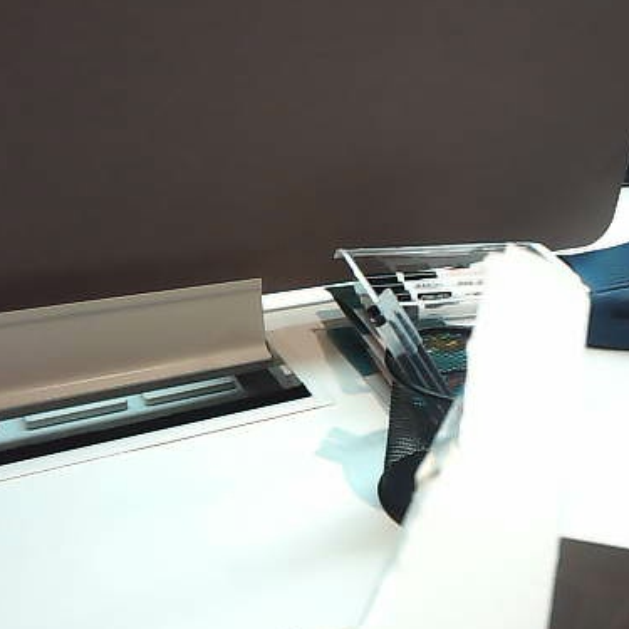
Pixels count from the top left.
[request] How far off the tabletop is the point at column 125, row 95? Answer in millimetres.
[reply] 190
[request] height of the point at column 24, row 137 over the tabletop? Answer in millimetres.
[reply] 164
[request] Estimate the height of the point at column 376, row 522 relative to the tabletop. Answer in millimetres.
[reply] 0
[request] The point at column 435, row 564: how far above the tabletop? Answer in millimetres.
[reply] 253
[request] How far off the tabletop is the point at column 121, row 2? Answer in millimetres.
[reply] 247
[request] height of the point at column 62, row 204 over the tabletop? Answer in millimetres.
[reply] 117
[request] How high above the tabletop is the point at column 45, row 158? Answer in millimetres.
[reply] 150
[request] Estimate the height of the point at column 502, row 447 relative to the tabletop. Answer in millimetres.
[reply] 255
